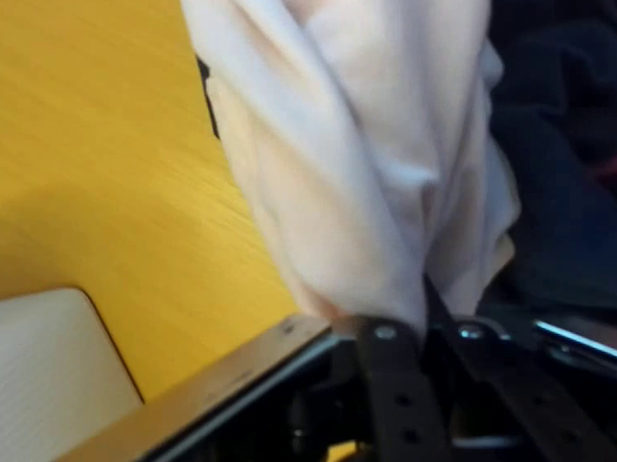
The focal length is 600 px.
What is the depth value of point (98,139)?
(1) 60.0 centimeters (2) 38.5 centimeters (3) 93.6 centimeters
(2)
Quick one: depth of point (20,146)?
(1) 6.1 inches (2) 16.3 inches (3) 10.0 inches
(2)
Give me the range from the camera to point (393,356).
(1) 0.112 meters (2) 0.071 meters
(1)
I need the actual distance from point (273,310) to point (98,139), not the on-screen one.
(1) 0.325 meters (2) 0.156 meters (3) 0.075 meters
(2)
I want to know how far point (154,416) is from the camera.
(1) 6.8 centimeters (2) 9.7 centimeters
(2)
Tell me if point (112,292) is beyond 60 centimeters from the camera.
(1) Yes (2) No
(2)
